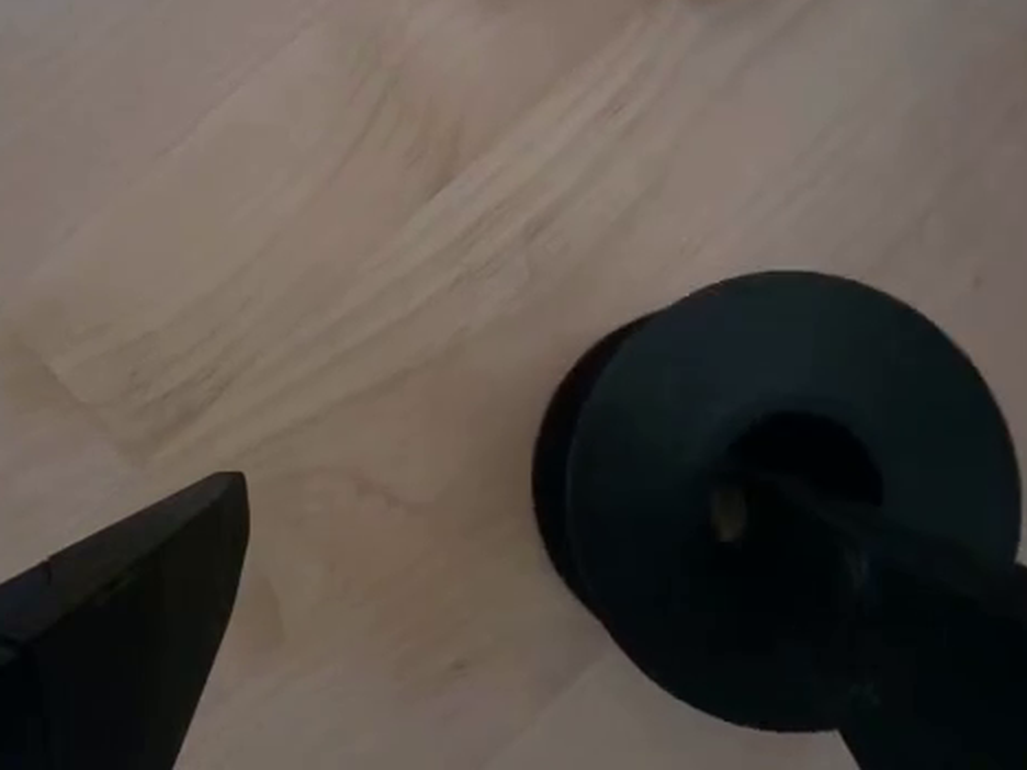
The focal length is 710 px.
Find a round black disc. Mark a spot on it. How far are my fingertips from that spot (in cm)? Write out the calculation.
Where the fingertips would meet: pixel (496, 505), depth: about 11.0 cm
Round black disc: pixel (788, 374), depth: about 11.0 cm
Ahead = object depth - fingertip depth = 11.0 - 11.0 = 0.0 cm
Right of the fingertips: about 4.6 cm
Down from the fingertips: about -2.0 cm
Straight-line distance = sqrt(ahead^2 + right^2 + down^2) = sqrt(0.0^2 + 4.6^2 + (-2.0)^2) = 5.0 cm
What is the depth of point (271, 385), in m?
0.14
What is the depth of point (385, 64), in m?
0.15
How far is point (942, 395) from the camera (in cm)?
11.1
